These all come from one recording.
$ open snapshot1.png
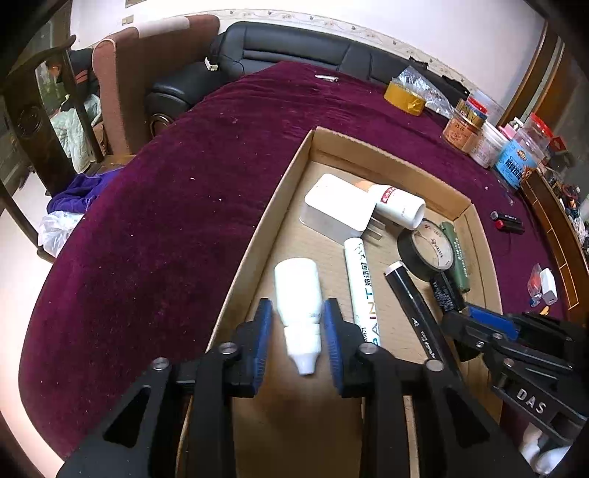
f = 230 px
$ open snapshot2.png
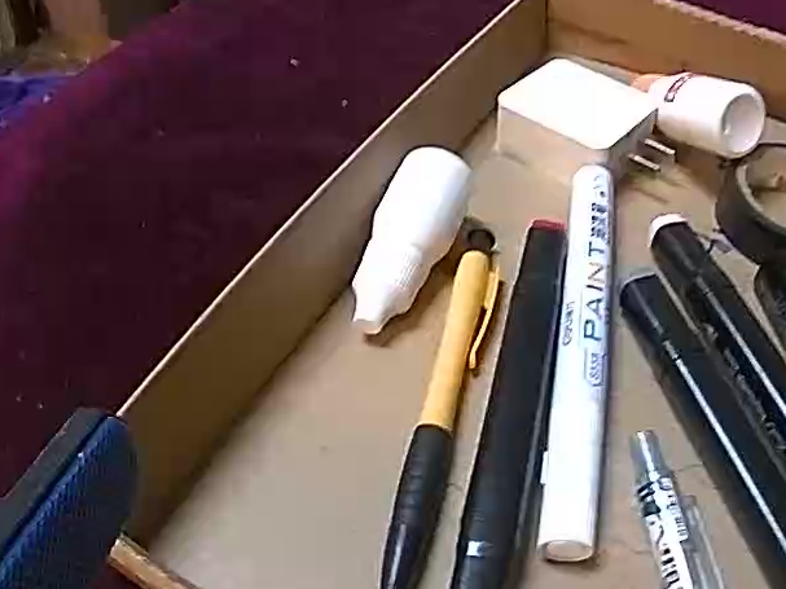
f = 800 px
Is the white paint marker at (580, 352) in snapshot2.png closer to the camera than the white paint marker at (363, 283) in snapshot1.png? Nope
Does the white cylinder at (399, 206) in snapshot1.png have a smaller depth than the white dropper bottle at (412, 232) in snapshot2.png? Yep
